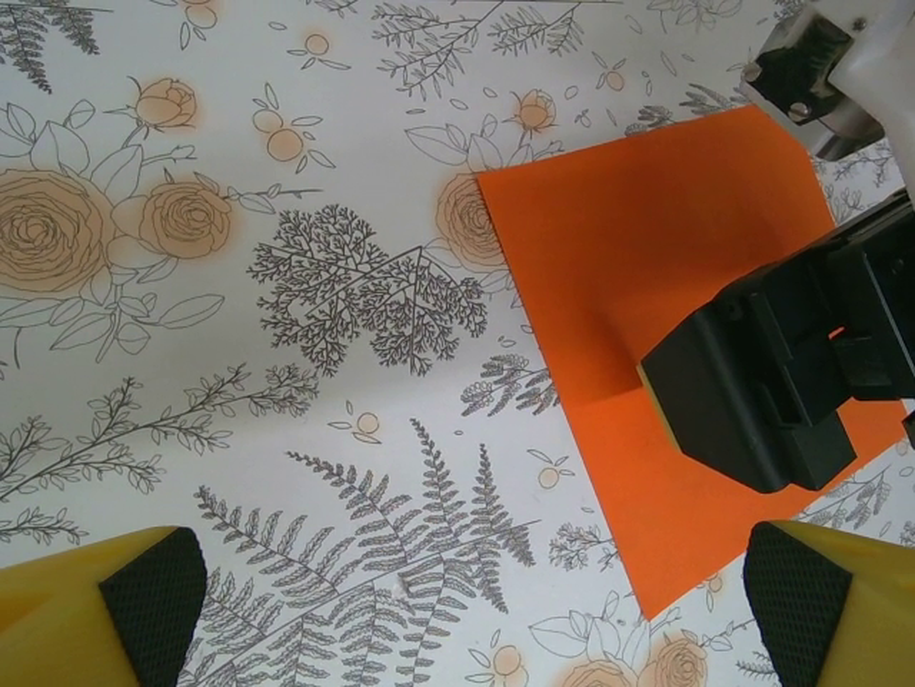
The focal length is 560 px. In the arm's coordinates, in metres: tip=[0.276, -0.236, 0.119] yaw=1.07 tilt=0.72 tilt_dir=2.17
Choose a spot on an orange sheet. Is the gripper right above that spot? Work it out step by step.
Orange sheet: at (624, 232)
Going straight down, the gripper lands at: (358, 496)
Error right in the picture ≈ 0.113 m
Error up in the picture ≈ 0.108 m
Picture right, in the arm's axes = (cos(yaw), sin(yaw)) = (cos(1.07), sin(1.07)) = (0.480, 0.877)
Picture up, in the arm's axes = (-sin(yaw), cos(yaw)) = (-0.877, 0.480)
Move = error right × picture right + error up × picture up = 0.113 × (0.480, 0.877) + 0.108 × (-0.877, 0.480) = (-0.040, 0.151) m
New position = tip + move = (0.276, -0.236) + (-0.040, 0.151) = (0.236, -0.085) m
Length of the move = √((-0.040)² + 0.151²) = 0.156 m
Lined up (within 0.02 m)? 0.156 ≥ 0.02, so no
